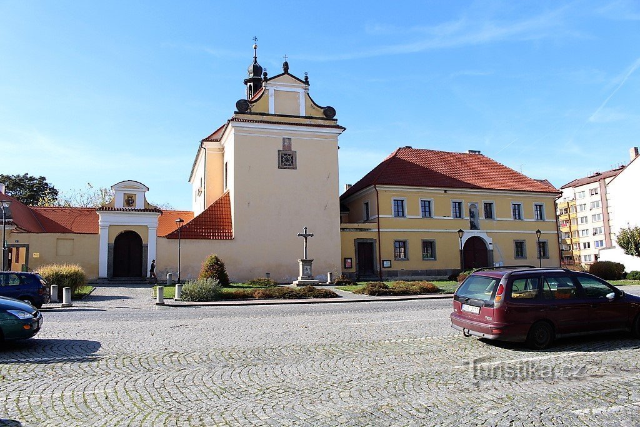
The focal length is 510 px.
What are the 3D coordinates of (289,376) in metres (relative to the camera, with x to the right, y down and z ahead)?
(-0.43, 2.30, 7.19)

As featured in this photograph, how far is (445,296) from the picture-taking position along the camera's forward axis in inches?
920

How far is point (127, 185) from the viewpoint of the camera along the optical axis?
3216 cm

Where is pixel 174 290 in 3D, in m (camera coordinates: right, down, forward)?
(-7.17, 3.80, 25.17)

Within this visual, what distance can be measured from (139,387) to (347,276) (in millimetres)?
28749

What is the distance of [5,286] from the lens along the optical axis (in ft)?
56.6

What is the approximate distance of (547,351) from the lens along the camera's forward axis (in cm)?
873

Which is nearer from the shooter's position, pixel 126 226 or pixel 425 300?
pixel 425 300

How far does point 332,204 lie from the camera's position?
3444 cm

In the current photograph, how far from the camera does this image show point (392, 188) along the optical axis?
3688 cm

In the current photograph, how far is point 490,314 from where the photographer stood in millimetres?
8875

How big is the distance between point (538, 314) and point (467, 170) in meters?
33.9

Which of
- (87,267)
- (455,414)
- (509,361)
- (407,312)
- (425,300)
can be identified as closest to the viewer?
(455,414)

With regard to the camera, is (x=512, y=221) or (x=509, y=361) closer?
(x=509, y=361)

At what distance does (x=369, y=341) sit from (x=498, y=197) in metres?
32.8

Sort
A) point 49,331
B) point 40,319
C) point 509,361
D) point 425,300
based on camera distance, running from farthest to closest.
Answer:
point 425,300 > point 49,331 > point 40,319 > point 509,361

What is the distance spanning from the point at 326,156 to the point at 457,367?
1090 inches

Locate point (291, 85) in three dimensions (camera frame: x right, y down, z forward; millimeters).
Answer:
(-1902, -8526, 34094)

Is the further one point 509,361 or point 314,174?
point 314,174

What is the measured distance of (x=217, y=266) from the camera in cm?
2566

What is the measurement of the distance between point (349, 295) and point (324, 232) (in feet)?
34.6

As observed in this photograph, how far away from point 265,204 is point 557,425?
94.6ft

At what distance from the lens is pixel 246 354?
8805 mm
